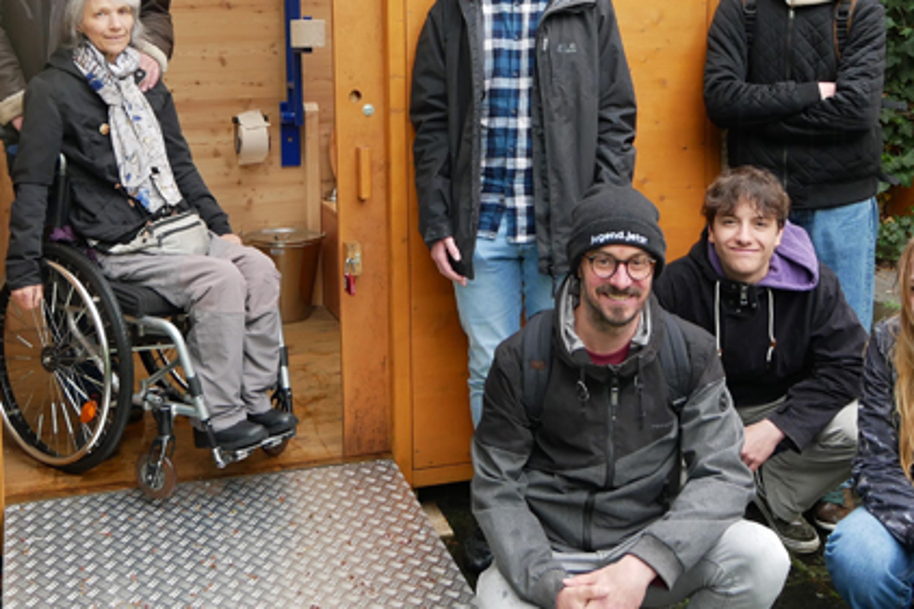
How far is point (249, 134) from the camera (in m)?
5.30
